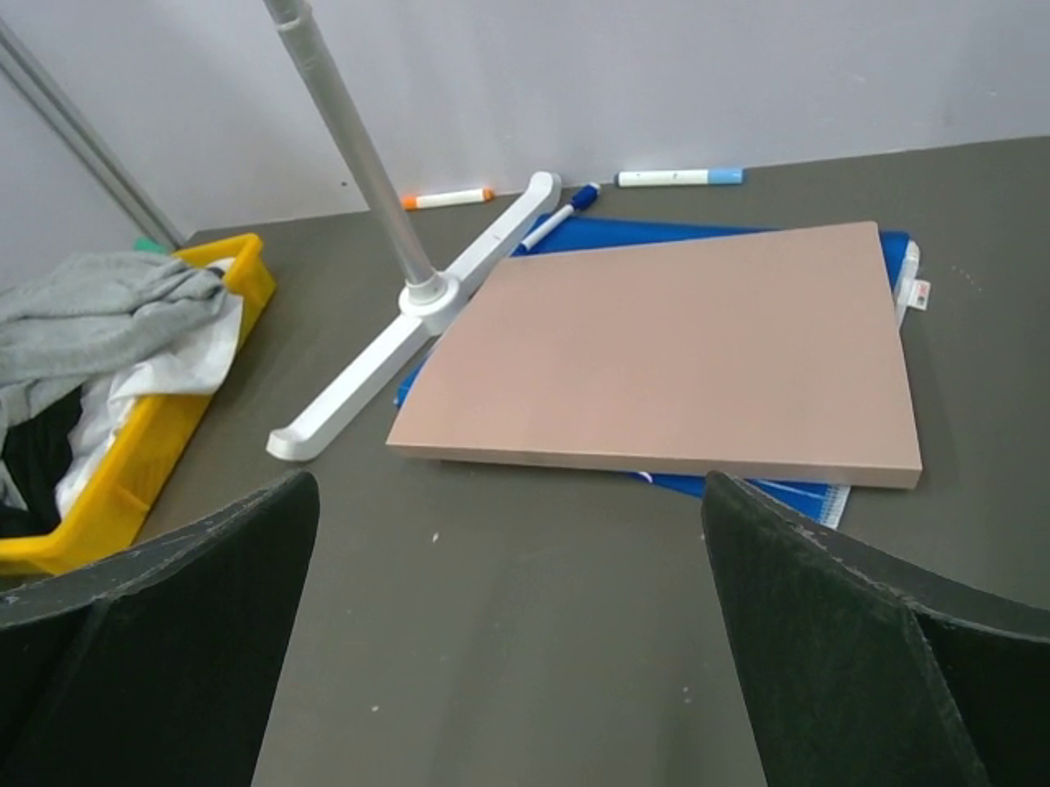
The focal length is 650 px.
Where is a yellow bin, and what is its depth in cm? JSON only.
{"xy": [104, 523], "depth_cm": 47.8}
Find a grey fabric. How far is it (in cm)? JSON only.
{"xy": [104, 312], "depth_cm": 54.0}
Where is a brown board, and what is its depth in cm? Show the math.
Location: (745, 356)
Edge pixels: (450, 329), (903, 356)
Span in the image = sqrt((903 - 450)^2 + (356 - 329)^2) = 454 px
Real span ≈ 30.6 cm
Distance from the camera = focal length * real span / span in the image = 650 * 30.6 / 454 = 43.8 cm
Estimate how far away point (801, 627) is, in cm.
9.7
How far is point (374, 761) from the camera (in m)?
0.334
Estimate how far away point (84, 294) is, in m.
0.563
